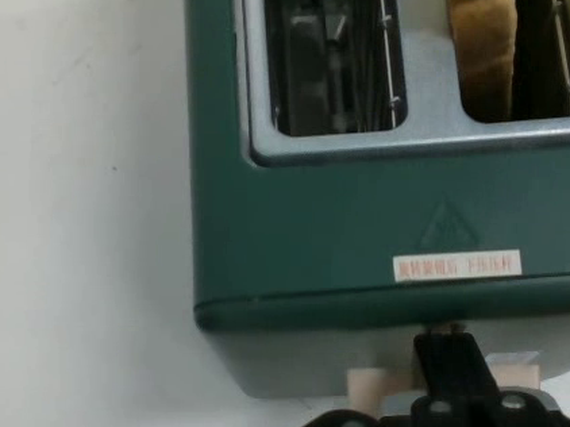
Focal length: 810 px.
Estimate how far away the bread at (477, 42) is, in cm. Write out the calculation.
Actual span ~ 1.5 cm
Edge pixels: (454, 43), (515, 41)
Span in pixels = sqrt((515 - 454)**2 + (43 - 41)**2) = 61 px
Distance = focal length * actual span / span in pixels = 810 * 1.5 / 61 = 19.9 cm
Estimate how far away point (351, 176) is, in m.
0.200
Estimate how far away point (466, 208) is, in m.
0.197
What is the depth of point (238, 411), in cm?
34.4
